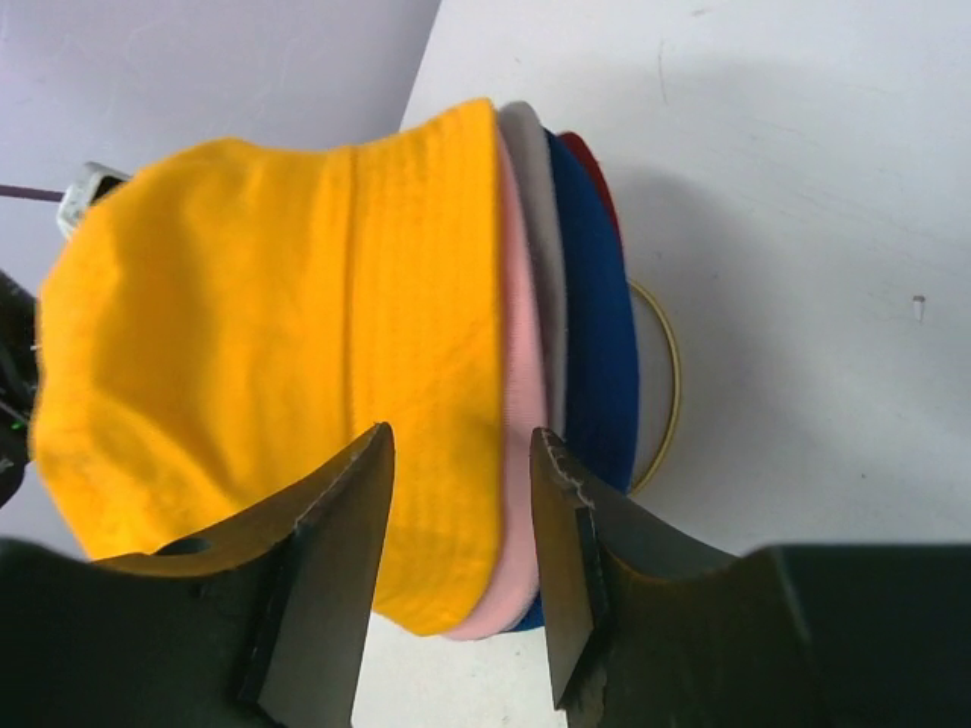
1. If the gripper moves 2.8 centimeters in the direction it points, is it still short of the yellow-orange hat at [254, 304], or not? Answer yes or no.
Yes.
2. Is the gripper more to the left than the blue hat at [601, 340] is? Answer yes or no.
Yes.
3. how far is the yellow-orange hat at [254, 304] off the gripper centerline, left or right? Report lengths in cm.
Left by 6.5 centimeters.
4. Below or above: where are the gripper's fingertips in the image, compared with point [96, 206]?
Below.
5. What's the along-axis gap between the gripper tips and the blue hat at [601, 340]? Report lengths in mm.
42 millimeters.
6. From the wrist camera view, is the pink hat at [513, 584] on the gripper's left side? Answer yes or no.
No.
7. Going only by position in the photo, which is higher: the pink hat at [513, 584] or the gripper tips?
The gripper tips.
